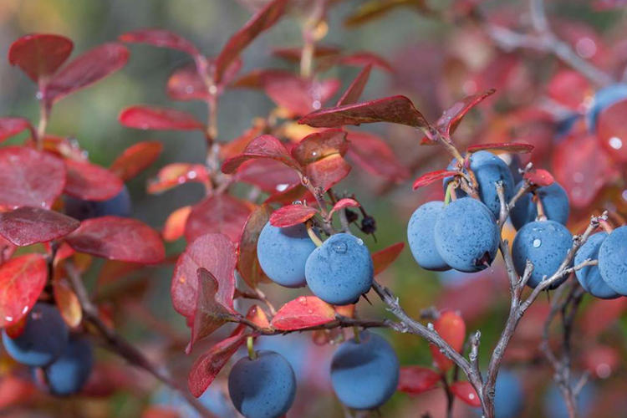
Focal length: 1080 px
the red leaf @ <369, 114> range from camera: 13.3 cm
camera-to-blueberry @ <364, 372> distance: 15.0 cm
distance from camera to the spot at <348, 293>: 13.3 cm
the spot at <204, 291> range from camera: 13.6 cm
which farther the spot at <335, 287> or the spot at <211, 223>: The spot at <211, 223>
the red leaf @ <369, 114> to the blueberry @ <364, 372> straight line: 3.8 cm
